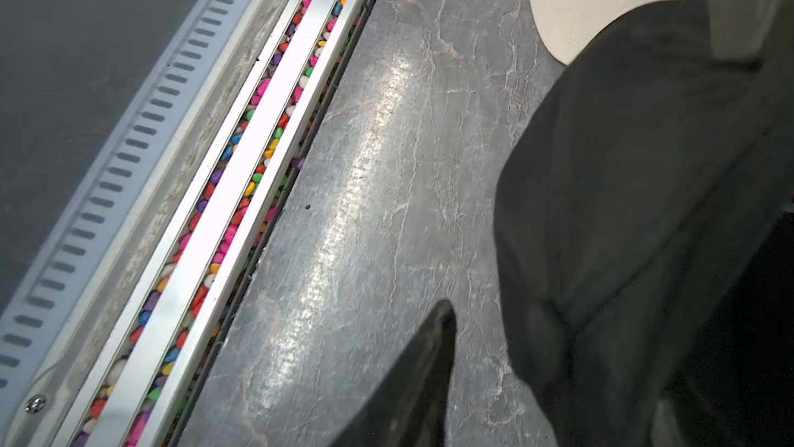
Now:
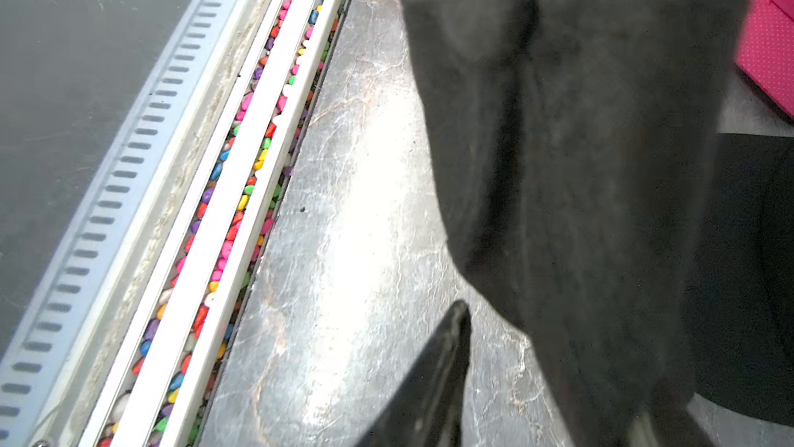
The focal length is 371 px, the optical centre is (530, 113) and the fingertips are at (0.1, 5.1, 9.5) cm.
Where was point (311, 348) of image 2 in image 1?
[303, 344]
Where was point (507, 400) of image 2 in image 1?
[481, 420]
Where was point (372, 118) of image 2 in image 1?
[384, 125]
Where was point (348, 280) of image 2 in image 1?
[345, 283]
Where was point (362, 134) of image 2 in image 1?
[372, 140]
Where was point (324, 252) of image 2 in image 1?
[324, 252]
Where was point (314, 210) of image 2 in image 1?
[319, 209]
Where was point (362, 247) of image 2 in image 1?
[361, 253]
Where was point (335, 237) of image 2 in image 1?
[336, 239]
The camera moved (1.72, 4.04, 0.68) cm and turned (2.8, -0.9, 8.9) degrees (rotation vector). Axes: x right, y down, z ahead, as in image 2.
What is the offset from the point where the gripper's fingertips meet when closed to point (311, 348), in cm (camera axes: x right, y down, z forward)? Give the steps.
Same point in image 1: (303, 344)
Lens distortion: small
With the camera's turn undone = (303, 344) rotated by (-2.8, 0.9, -8.9) degrees = (344, 401)
Disparity in y = 401 - 348 = 53 px
Pixels from centre = 401 - 113 = 288 px
Depth = (focal length · move down - pixels from centre · move ahead) / disparity = (371 · 4.04 - 288 · 0.68) / 53 = (1498.84 - 195.84) / 53 = 1303 / 53 = 24.6 cm
Right of the camera ≈ -14.6 cm
Down from the camera ≈ 14.6 cm
Offset = (right, down, depth) - fingertips = (-14.6, 14.6, 24.6) - (0.1, 5.1, 9.5) = (-14.7, 9.5, 15.1) cm
Between the fingers? no
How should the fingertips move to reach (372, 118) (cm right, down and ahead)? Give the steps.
Same point in image 1: (384, 125)
Lens distortion: small
With the camera's turn undone = (384, 125) rotated by (-2.8, 0.9, -8.9) degrees = (395, 165)
Disparity in y = 165 - 118 = 47 px
Pixels from centre = 165 - 113 = 52 px
Depth = (focal length · move down - pixels from centre · move ahead) / disparity = (371 · 4.04 - 52 · 0.68) / 47 = (1498.84 - 35.36) / 47 = 1463.48 / 47 = 31.1 cm
Right of the camera = (x - centre x) · depth / focal length = (372 - 530) · 31.1 / 371 = -13.2 cm
Down from the camera = (y - centre y) · depth / focal length = (118 - 113) · 31.1 / 371 = 0.4 cm
Offset = (right, down, depth) - fingertips = (-13.2, 0.4, 31.1) - (0.1, 5.1, 9.5) = (-13.3, -4.7, 21.6) cm
Between the fingers? no
